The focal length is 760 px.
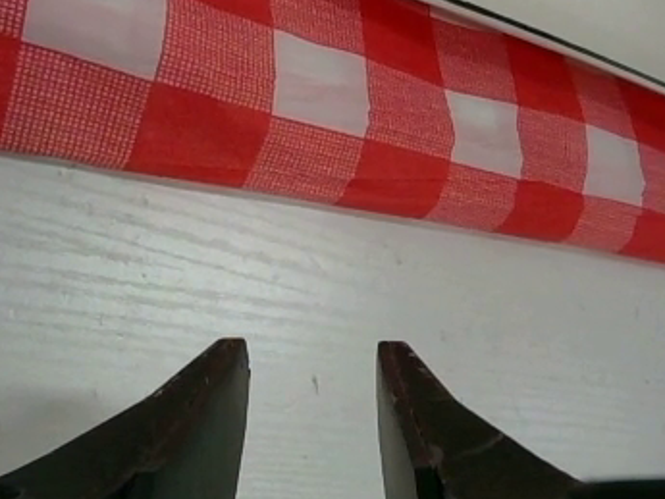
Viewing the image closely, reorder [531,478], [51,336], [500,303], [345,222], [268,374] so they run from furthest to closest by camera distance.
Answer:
[500,303] > [345,222] > [268,374] > [51,336] > [531,478]

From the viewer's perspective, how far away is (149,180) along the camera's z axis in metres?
0.21

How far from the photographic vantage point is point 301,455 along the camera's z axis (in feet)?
0.73

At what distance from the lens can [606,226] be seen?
0.28 m

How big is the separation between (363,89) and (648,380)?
0.18m

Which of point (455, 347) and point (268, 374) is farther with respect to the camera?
point (455, 347)

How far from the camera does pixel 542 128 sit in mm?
268

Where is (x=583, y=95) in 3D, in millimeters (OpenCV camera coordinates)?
(95, -59, 286)

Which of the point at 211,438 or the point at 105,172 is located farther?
the point at 105,172

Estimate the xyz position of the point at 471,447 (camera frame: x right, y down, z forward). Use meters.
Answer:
(0.017, 0.024, 0.089)

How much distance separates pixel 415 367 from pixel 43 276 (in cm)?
11.1

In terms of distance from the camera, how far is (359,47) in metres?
0.23

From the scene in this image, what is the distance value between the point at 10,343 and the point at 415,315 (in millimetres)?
125

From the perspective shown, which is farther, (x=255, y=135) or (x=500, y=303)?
(x=500, y=303)

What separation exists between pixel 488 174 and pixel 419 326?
2.19 inches

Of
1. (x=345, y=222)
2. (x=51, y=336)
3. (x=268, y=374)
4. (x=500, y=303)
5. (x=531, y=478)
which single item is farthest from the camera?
(x=500, y=303)

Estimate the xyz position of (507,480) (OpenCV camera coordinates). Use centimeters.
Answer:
(1.9, 2.4, 7.8)

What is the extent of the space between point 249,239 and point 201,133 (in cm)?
3.7

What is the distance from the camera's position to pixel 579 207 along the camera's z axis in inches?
10.79

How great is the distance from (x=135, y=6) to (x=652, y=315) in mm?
239

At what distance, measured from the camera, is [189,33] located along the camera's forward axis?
195 millimetres

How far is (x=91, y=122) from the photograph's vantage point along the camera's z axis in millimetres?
192

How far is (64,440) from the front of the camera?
0.19 meters
